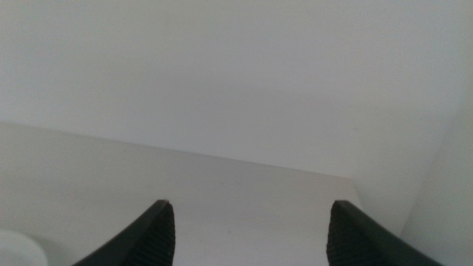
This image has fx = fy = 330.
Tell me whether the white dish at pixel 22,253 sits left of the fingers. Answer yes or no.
Yes.

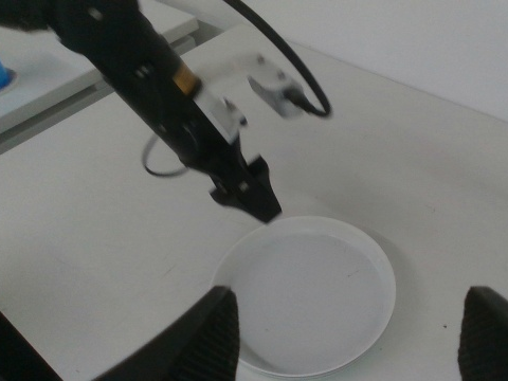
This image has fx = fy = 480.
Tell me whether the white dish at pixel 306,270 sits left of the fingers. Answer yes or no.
Yes.

